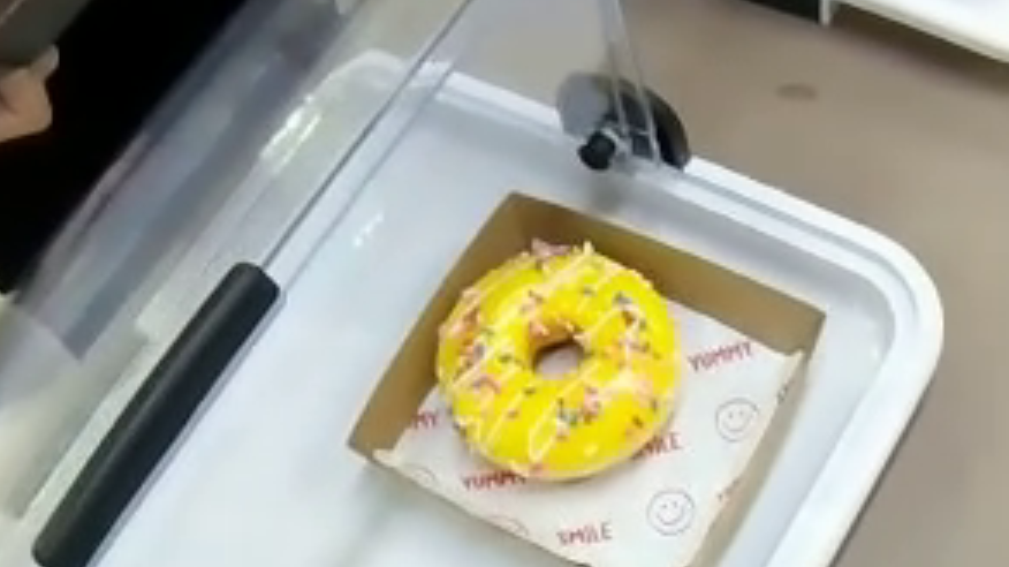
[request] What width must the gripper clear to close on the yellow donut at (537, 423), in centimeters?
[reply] approx. 9.0 centimeters
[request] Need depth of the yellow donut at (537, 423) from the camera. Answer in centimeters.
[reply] approx. 45.6 centimeters
